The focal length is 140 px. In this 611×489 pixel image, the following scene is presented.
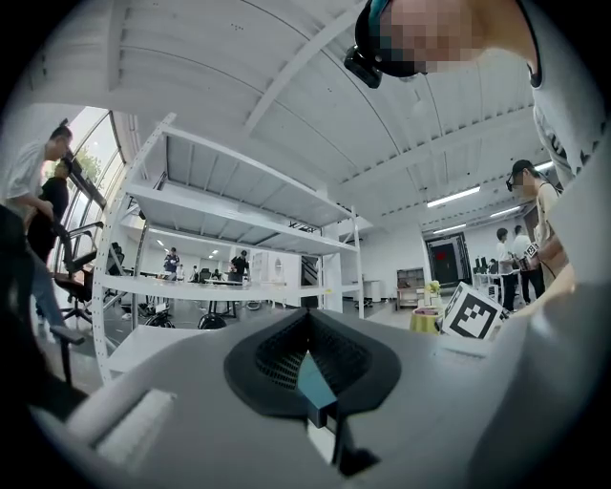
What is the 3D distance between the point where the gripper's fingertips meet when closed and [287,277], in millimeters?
4040

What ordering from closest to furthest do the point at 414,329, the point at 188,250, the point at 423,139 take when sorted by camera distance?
the point at 414,329 → the point at 423,139 → the point at 188,250

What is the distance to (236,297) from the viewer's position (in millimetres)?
644

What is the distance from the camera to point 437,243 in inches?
189.43

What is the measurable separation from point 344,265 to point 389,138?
4.280 metres

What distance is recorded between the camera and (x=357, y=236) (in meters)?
1.615

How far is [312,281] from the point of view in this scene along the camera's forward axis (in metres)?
4.771

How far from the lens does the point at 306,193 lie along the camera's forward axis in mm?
1203

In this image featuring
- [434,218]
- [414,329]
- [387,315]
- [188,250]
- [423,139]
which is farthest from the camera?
[188,250]

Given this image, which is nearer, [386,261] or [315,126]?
[315,126]

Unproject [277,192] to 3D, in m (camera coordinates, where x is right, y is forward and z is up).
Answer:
(-0.269, 1.206, 0.434)

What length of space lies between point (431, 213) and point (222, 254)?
818.4 centimetres

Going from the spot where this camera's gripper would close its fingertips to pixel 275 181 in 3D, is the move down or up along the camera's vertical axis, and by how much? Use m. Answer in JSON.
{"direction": "up", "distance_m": 0.529}

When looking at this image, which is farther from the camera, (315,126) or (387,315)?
(387,315)

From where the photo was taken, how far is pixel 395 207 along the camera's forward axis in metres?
3.365

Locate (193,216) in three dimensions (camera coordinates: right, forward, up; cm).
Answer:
(-65.7, 69.1, 14.7)

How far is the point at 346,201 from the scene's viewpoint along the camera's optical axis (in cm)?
281.7

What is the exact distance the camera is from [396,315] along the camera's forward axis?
112.39 inches

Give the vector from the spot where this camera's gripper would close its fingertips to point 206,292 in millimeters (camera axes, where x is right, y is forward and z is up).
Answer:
(-468, 446, -178)

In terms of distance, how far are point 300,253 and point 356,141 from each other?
168.5cm

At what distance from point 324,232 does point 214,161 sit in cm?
157.3

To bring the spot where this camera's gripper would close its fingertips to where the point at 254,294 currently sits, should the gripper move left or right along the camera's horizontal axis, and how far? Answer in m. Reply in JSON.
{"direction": "left", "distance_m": 0.292}

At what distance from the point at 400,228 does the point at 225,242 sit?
4.962m

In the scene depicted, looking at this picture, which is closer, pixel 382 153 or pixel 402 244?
pixel 382 153

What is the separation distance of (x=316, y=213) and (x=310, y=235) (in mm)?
580

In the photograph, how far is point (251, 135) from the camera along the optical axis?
56.23 inches

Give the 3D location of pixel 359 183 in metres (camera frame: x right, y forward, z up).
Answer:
(0.903, 2.356, 1.025)
